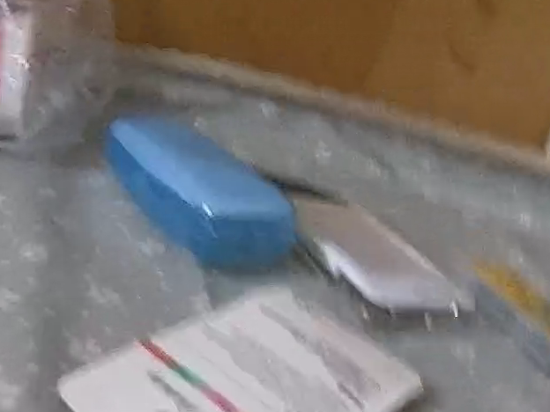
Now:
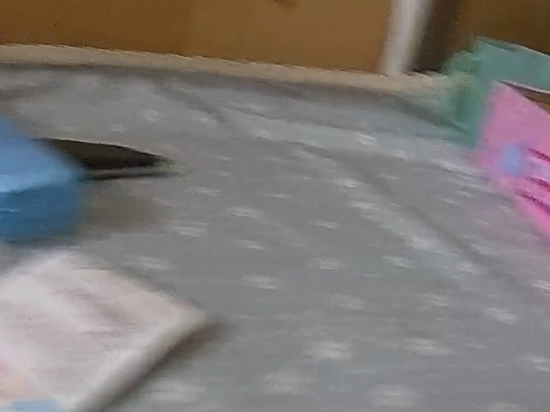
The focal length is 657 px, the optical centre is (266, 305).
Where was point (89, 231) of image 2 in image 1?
[297, 271]
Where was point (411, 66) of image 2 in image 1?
out of view
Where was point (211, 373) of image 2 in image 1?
out of view
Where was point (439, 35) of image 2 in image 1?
out of view
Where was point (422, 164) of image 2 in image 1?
out of view
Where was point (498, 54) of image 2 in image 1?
out of view
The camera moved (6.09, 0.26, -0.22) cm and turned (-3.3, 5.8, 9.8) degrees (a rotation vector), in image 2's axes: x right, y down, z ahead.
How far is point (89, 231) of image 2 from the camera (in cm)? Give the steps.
Same point in image 1: (297, 271)
Lens distortion: too large to triangulate
Depth by eye ≈ 30.7 cm
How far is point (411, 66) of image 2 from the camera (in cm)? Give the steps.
Same point in image 1: out of view, so can't triangulate
Depth by eye ≈ 55.6 cm
